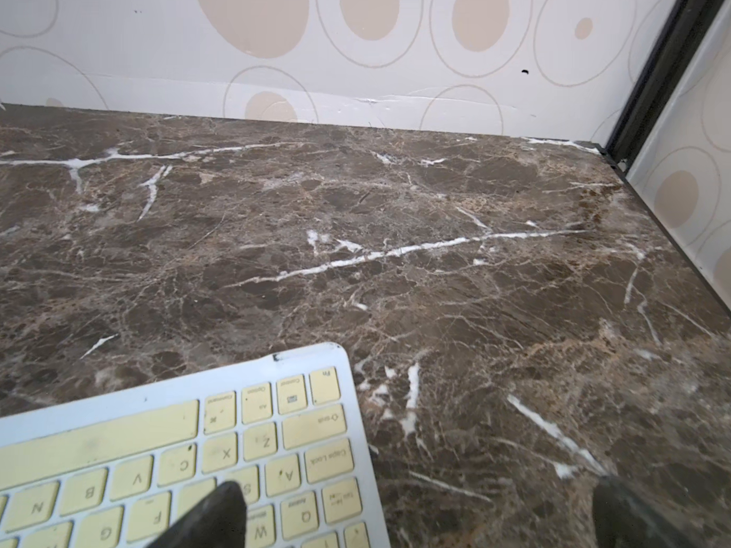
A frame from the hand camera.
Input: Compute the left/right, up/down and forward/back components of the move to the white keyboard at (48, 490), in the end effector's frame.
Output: left 15.1cm, then down 4.2cm, then forward 3.1cm
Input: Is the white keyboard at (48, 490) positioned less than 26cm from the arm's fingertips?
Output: yes
